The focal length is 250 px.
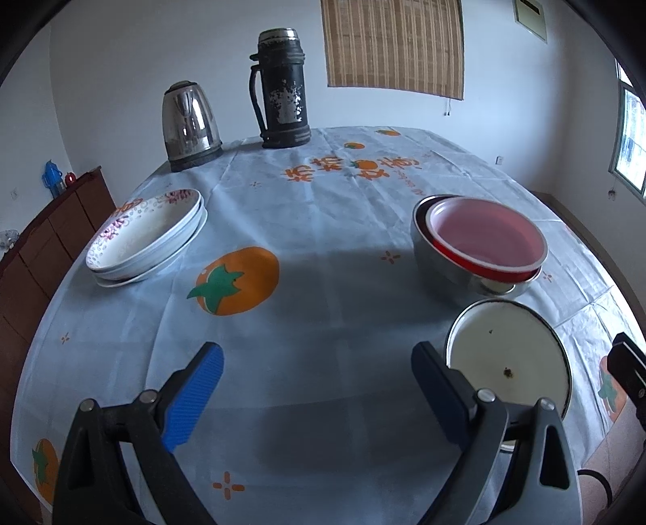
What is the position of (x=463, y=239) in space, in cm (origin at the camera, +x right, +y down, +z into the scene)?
(15.0, -3.7, 21.6)

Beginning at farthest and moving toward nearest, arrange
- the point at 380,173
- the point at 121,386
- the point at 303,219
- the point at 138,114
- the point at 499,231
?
the point at 138,114 → the point at 380,173 → the point at 303,219 → the point at 499,231 → the point at 121,386

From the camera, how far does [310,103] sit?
5.002 feet

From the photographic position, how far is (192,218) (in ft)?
0.779

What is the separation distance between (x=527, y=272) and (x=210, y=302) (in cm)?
26.5

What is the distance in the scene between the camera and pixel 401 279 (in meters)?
0.223

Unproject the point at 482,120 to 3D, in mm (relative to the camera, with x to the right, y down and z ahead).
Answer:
(1541, -1436, 1555)

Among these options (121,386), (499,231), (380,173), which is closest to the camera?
(121,386)

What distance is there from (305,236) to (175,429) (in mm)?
240

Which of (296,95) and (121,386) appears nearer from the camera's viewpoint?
(121,386)

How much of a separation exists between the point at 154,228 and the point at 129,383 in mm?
234

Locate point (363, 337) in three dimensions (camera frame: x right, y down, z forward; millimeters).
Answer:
(37, 47, 183)

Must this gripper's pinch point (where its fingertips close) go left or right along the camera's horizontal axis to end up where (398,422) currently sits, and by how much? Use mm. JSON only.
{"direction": "right", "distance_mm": 54}

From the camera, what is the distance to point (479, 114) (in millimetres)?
1514

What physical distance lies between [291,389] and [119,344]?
0.181 meters

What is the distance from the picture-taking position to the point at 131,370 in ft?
0.535

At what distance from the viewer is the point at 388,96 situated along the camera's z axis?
1491 mm

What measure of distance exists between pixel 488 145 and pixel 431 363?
2659mm

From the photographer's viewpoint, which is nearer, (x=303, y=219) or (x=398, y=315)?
(x=398, y=315)

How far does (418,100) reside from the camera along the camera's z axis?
4.917 ft

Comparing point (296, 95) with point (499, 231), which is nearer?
point (499, 231)

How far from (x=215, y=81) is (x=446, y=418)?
6.728 ft

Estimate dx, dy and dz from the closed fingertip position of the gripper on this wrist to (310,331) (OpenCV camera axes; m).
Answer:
(-0.004, 0.008, 0.059)

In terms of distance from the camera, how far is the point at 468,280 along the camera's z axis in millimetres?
147

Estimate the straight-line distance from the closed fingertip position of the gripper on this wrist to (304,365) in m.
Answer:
0.049

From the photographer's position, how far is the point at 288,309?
0.678 ft

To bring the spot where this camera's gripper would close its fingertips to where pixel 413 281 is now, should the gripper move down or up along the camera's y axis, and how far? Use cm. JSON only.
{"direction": "up", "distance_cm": 3.0}
